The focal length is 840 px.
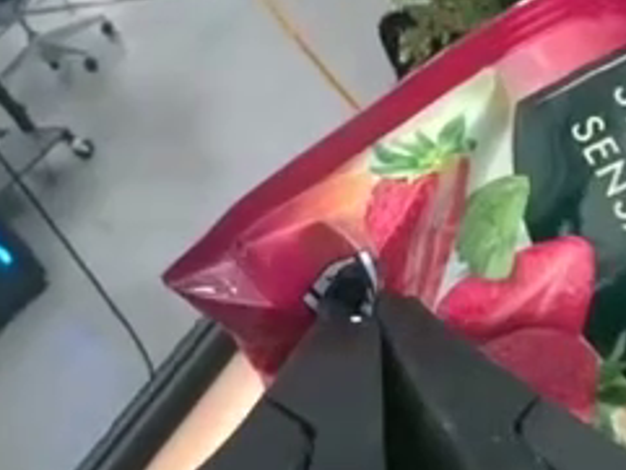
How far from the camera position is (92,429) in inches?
73.68

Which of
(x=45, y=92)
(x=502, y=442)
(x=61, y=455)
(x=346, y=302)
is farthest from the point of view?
(x=45, y=92)

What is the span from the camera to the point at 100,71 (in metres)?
3.65

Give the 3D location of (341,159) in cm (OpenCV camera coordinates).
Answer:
(0.4, -1.0, 11.2)

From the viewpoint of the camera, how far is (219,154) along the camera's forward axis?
257.0cm

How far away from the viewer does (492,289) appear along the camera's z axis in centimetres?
11.2

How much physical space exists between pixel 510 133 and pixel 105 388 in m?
1.96

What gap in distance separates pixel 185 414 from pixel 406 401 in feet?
1.35

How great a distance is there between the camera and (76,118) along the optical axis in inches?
131.00

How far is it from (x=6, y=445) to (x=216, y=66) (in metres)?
1.62

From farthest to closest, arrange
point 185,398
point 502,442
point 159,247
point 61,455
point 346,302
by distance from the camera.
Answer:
point 159,247 → point 61,455 → point 185,398 → point 346,302 → point 502,442

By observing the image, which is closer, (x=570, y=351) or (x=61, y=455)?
(x=570, y=351)

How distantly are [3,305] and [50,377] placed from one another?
39.9 cm

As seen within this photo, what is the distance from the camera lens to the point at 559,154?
11.2 centimetres

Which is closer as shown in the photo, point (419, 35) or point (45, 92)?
point (419, 35)

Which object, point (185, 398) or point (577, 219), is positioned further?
point (185, 398)

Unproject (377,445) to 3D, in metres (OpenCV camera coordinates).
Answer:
(0.005, 0.017, 0.070)

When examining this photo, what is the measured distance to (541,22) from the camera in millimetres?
112

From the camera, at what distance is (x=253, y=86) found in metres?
2.83

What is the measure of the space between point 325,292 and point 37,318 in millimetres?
2369

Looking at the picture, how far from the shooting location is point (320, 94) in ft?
8.44

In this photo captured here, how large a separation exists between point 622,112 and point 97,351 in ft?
6.84

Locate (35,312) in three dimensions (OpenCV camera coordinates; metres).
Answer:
(-0.785, 0.217, 2.366)
